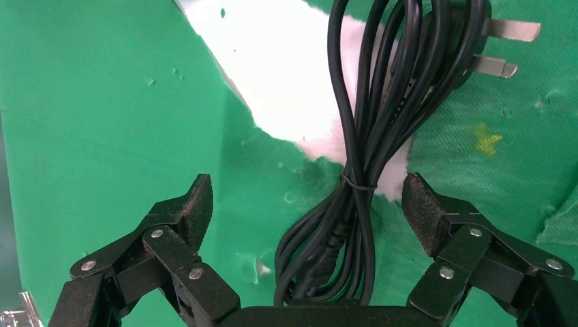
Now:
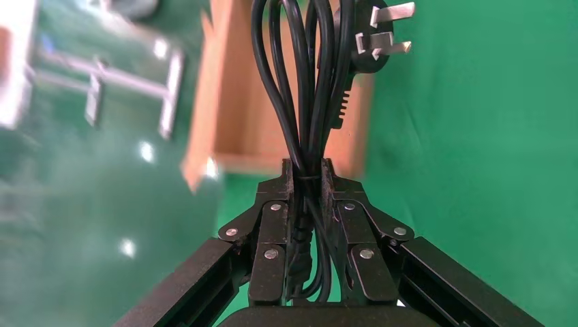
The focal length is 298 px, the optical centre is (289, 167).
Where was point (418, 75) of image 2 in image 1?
out of view
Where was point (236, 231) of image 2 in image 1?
on the gripper
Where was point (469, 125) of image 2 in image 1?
out of view
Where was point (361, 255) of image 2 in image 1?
on the gripper
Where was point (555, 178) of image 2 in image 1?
out of view
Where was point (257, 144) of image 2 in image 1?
out of view
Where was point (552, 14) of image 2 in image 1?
out of view
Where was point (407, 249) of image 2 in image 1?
on the gripper
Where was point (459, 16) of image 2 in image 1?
out of view
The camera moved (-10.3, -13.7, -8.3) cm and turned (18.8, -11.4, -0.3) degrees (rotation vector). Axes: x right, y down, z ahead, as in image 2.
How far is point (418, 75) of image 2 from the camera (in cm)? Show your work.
Same point in image 1: out of view, so can't triangulate
Estimated depth ≈ 29.2 cm
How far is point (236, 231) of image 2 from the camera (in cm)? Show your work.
Same point in image 1: it moves with the camera, so can't triangulate
Estimated depth ≈ 11.1 cm
